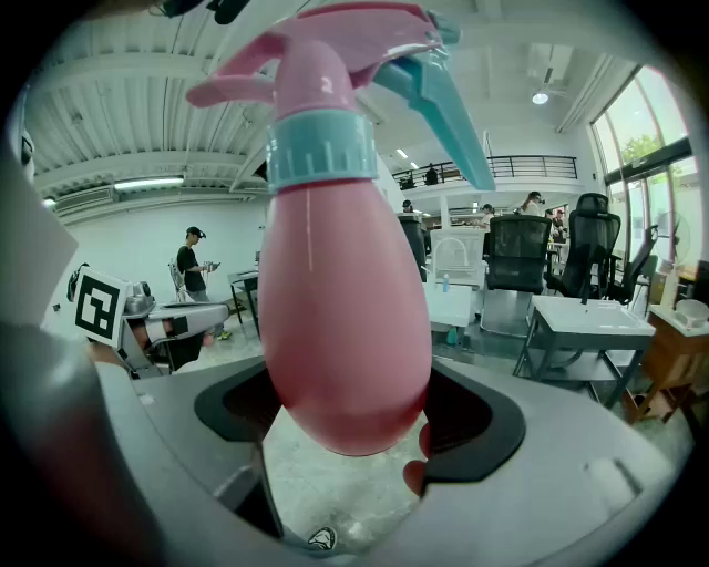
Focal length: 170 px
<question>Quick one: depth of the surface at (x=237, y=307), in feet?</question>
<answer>About 7.9 ft.</answer>
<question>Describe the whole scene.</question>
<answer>A gripper holds a pink and teal spray bottle up close in a bright, white-walled workspace. Behind it are black mesh chairs, work tables and several people, with a railed upper level and tall windows on the right. A black and white square marker is visible on the left.</answer>
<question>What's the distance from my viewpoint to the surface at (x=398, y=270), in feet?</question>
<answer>About 0.2 ft.</answer>
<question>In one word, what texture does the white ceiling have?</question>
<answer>Ridged</answer>
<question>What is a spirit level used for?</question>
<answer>It is used to check whether a surface is perfectly horizontal or vertical.</answer>
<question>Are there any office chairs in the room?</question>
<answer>Yes, there are.</answer>
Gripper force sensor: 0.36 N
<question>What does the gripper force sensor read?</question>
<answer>0.36 N</answer>
